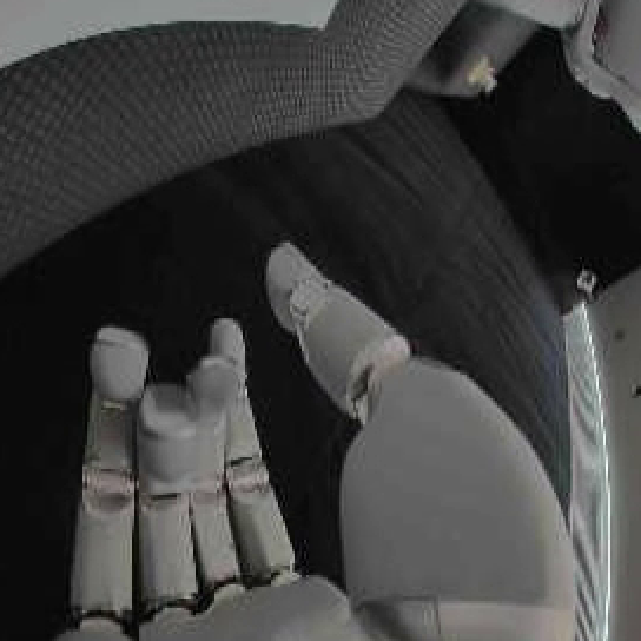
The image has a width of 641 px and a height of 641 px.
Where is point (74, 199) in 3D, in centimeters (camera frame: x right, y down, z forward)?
(-19.6, -8.9, 20.8)

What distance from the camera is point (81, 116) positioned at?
6.62 inches

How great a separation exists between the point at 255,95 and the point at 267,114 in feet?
0.169

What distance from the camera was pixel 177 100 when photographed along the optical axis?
9.49 inches

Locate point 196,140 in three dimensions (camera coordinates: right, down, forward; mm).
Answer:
(-125, -156, 305)

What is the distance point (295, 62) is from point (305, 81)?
53 mm

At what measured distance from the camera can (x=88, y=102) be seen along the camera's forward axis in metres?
0.166

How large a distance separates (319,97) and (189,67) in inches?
10.58

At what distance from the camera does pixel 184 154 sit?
30.4 centimetres

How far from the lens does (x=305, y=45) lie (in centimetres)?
32.5

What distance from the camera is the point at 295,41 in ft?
1.004

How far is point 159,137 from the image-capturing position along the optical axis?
254mm

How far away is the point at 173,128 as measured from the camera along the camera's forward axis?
26.1 cm

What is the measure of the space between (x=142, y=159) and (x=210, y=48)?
0.098m

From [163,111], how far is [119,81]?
2.39 inches

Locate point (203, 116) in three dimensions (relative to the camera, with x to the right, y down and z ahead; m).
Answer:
(-0.111, -0.167, 0.287)

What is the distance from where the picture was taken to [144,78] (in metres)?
0.195
